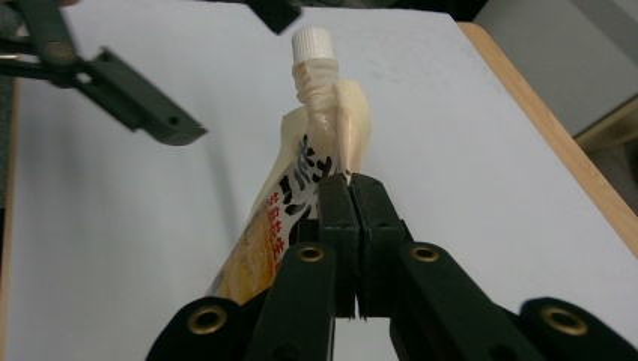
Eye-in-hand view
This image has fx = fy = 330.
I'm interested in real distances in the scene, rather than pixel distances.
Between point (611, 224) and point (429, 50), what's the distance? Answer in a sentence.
The straight-line distance between point (611, 224) and point (429, 50) is 28.9 cm.

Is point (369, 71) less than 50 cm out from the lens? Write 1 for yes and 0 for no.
1

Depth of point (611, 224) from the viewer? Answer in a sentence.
In this image, the depth of point (611, 224) is roughly 36.1 cm.

